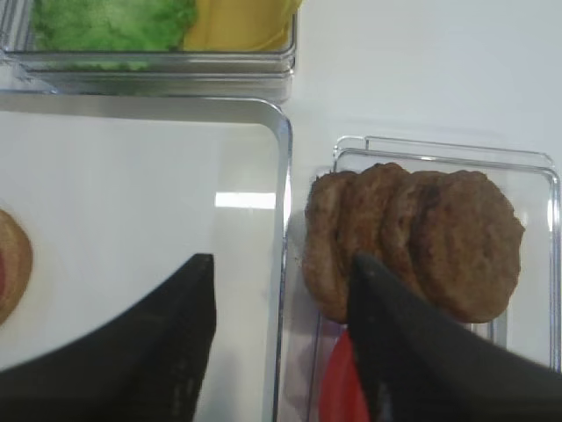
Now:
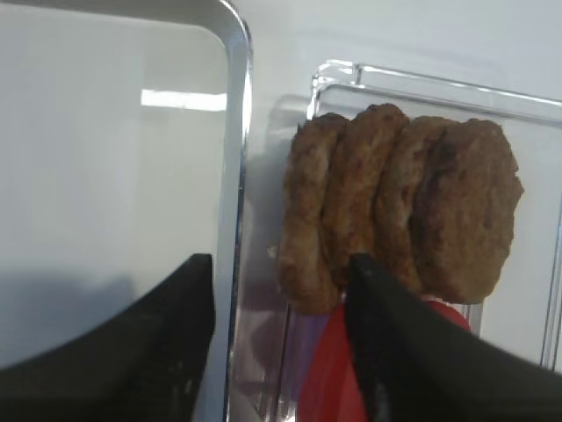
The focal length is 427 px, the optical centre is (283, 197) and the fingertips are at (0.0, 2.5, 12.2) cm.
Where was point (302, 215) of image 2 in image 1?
[317, 232]
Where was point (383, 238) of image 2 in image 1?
[388, 258]
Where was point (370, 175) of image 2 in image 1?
[373, 210]
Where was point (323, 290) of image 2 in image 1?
[339, 294]
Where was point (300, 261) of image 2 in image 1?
[319, 267]
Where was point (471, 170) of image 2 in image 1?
[457, 206]
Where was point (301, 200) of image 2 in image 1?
[316, 222]
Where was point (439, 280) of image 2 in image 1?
[438, 291]
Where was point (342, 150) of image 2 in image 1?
[349, 192]
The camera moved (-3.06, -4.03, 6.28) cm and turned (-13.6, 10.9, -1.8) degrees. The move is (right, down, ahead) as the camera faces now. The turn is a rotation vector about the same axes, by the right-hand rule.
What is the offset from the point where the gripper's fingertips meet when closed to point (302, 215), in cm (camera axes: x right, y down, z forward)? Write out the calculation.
In image 1: (317, 232)
Lens distortion: small
With the camera's turn undone = (317, 232) rotated by (13.6, -10.9, 1.8) degrees = (236, 129)
Disparity in y = 129 - 215 = -86 px
Pixels from centre = 129 - 197 = -68 px
Depth = (focal length × move down - pixels from centre × move ahead) / disparity = (427 × (-4.03) - (-68) × 6.28) / (-86) = (-1720.81 - (-427.04)) / (-86) = -1293.77 / (-86) = 15.0 cm
Right of the camera = (x - centre x) × depth / focal length = (302 - 283) × 15.0 / 427 = 0.7 cm
Down from the camera = (y - centre y) × depth / focal length = (215 - 197) × 15.0 / 427 = 0.6 cm
From the fingertips = (right, down, depth) - fingertips = (0.7, 0.6, 15.0) - (0.0, 2.5, 12.2) = (0.7, -1.9, 2.8) cm
Between the fingers? no
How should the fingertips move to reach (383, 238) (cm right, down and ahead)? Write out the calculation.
In image 1: (388, 258)
Lens distortion: small
With the camera's turn undone = (388, 258) rotated by (13.6, -10.9, 1.8) degrees = (304, 157)
Disparity in y = 157 - 238 = -81 px
Pixels from centre = 157 - 197 = -40 px
Depth = (focal length × move down - pixels from centre × move ahead) / disparity = (427 × (-4.03) - (-40) × 6.28) / (-81) = (-1720.81 - (-251.2)) / (-81) = -1469.61 / (-81) = 18.1 cm
Right of the camera = (x - centre x) × depth / focal length = (383 - 283) × 18.1 / 427 = 4.2 cm
Down from the camera = (y - centre y) × depth / focal length = (238 - 197) × 18.1 / 427 = 1.7 cm
From the fingertips = (right, down, depth) - fingertips = (4.2, 1.7, 18.1) - (0.0, 2.5, 12.2) = (4.2, -0.8, 5.9) cm
Between the fingers? no
